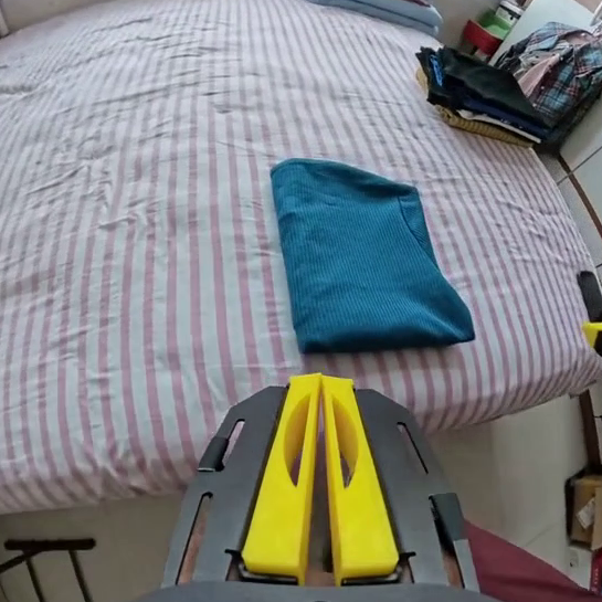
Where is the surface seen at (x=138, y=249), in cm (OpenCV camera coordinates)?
(-27.1, -9.8, 49.1)

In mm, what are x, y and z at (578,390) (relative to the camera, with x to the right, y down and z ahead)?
(755, 192, 610)

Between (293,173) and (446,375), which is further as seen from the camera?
(293,173)

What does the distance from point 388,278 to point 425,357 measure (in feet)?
0.47

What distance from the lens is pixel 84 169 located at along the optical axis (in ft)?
1.82

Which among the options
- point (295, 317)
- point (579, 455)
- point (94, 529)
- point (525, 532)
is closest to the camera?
point (295, 317)

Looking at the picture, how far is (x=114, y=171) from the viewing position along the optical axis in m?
0.56

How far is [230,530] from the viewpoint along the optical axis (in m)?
0.06

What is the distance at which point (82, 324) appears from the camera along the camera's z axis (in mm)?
426

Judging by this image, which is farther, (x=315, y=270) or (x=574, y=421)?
(x=574, y=421)

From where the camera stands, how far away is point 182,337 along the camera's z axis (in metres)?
0.44

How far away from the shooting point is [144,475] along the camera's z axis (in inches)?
14.34

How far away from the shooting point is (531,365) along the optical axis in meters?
0.52

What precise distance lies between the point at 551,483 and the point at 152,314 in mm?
1774

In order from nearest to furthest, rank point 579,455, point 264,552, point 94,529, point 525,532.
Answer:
point 264,552, point 94,529, point 525,532, point 579,455

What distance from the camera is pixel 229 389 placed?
413mm

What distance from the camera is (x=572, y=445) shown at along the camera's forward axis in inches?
44.11

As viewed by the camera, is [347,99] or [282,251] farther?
[347,99]

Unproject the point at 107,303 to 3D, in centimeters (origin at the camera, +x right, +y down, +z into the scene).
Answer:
(-30.6, -1.1, 44.6)

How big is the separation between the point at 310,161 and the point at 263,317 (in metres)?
0.31

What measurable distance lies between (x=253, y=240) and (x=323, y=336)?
0.21 m

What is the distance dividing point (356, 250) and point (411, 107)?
2.036ft

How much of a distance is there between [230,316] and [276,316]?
7.0 centimetres
